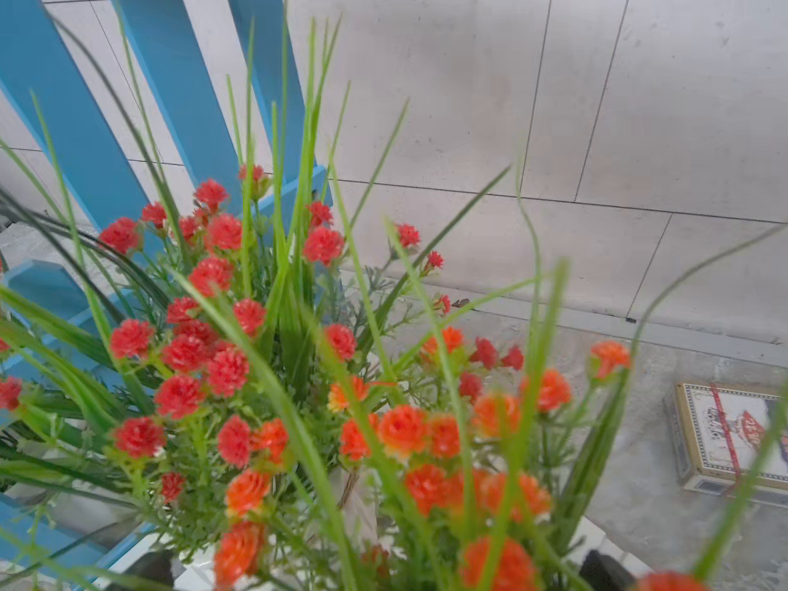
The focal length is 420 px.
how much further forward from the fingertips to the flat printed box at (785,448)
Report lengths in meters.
about 0.113 m

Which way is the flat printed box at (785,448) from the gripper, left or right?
right

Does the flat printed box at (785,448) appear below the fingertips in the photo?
no

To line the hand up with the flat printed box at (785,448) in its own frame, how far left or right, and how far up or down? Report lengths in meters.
right by 0.219 m; down by 0.067 m

